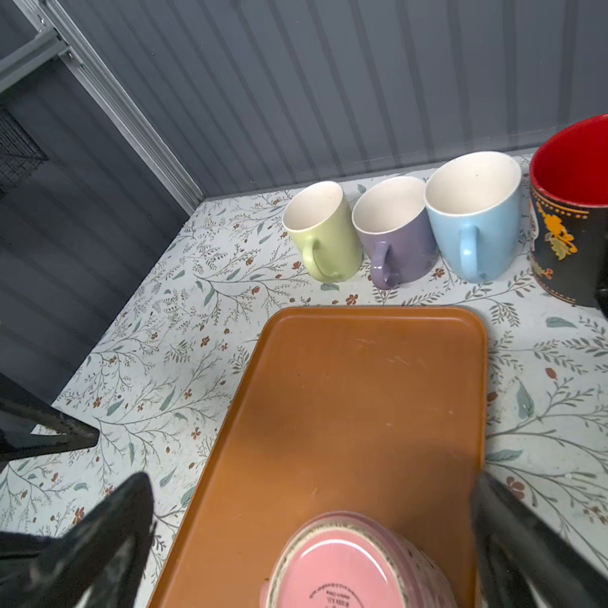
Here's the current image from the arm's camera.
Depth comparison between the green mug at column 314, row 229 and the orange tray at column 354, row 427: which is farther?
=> The green mug
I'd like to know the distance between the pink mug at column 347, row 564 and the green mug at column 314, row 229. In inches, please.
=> ~11.4 inches
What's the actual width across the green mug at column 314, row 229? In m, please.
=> ~0.070 meters
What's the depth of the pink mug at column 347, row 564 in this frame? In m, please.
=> ~0.170 meters
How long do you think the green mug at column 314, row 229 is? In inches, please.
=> ~4.7 inches
